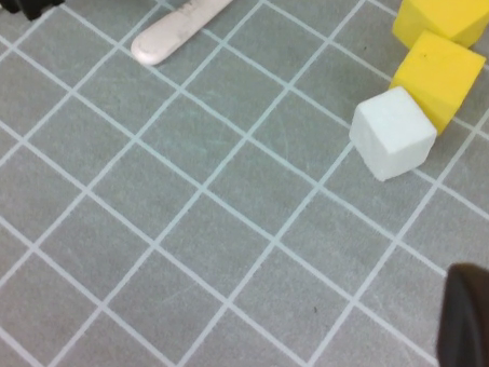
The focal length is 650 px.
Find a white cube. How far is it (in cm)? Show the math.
Pixel: (392, 134)
Endpoints: (360, 153), (423, 112)
Apparent size = √((423 − 360)² + (153 − 112)²) = 75 px
Actual size ≈ 4.2 cm
Distance from the camera = focal length × actual size / apparent size = 650 × 4.2 / 75 = 36.4 cm
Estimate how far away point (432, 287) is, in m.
0.339
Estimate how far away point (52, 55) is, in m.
0.391
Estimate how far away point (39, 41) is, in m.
0.395
